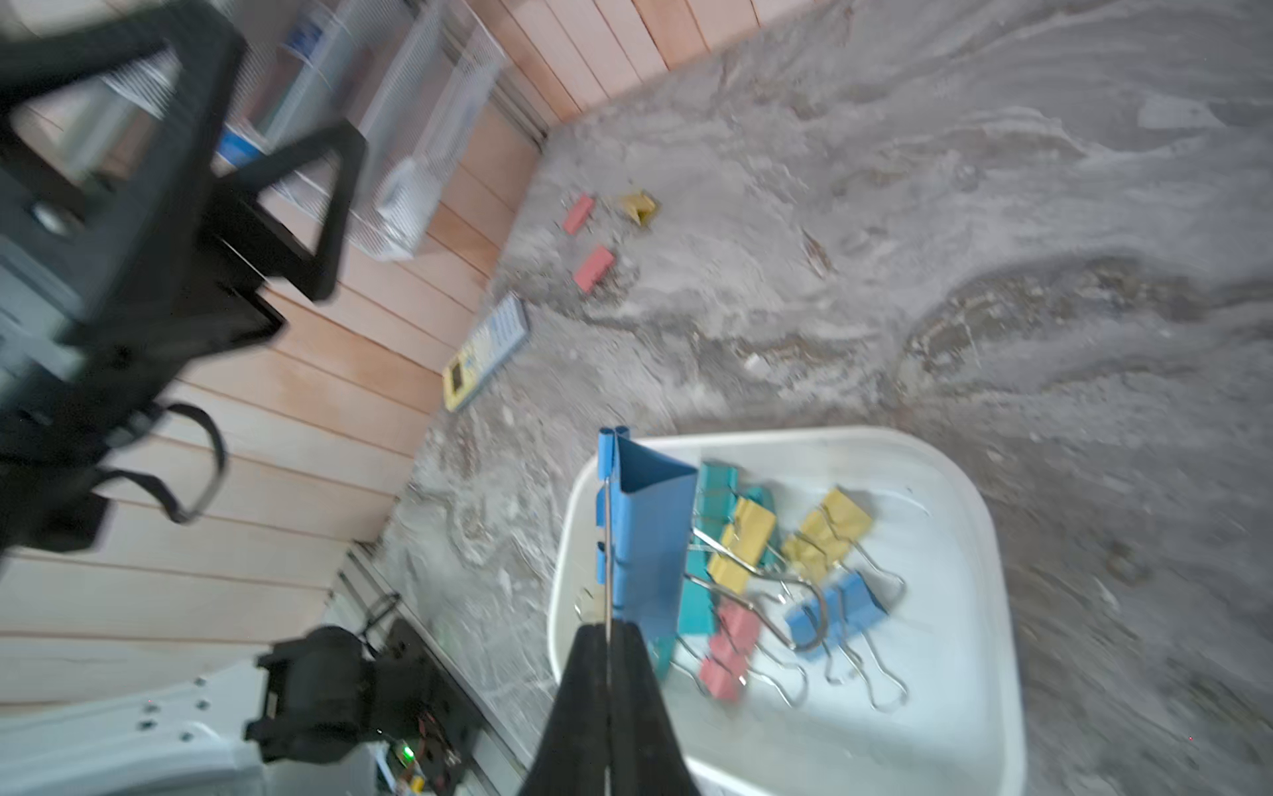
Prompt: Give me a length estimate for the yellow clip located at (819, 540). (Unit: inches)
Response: 1.9 inches.

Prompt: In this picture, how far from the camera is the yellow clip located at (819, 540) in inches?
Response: 10.6 inches.

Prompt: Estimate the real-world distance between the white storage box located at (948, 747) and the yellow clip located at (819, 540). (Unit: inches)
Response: 4.0 inches.

